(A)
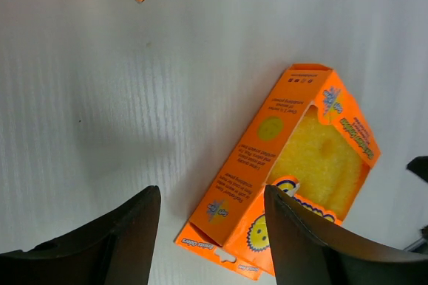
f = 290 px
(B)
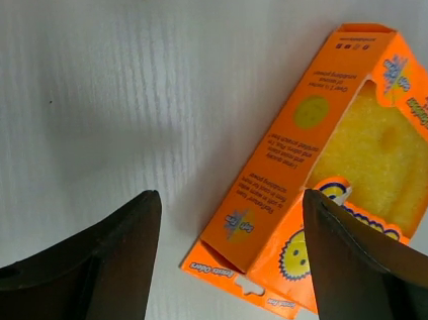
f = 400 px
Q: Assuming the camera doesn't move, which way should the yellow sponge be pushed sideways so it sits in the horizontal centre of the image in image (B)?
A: Left.
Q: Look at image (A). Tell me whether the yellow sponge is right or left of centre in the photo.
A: Right.
